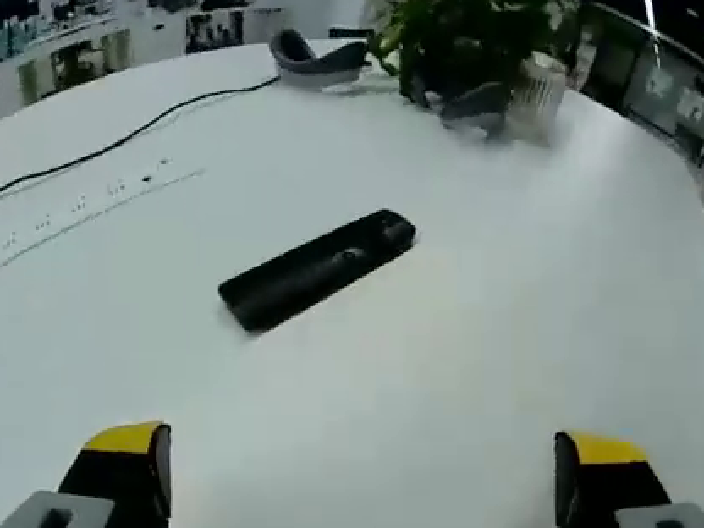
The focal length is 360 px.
gripper opening for the black remote control: 4.0 cm
point-to-point distance the round white table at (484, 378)–the potted plant at (471, 31): 49.2 cm
greater camera distance (the white power strip, the grey headset): the grey headset
the round white table distance to camera: 20.3 cm
